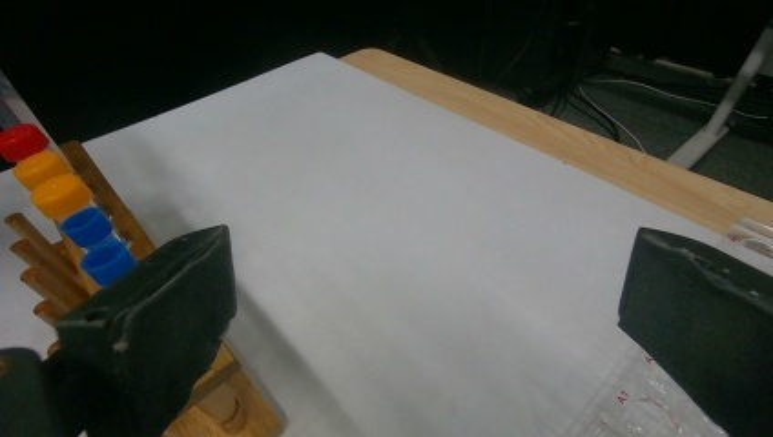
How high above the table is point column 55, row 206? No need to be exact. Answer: About 5 in.
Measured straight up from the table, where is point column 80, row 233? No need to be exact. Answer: About 5 in.
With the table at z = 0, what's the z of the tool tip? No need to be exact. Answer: About 6 in.
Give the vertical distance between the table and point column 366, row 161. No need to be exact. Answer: About 0 in.
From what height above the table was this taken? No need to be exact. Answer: About 9 in.
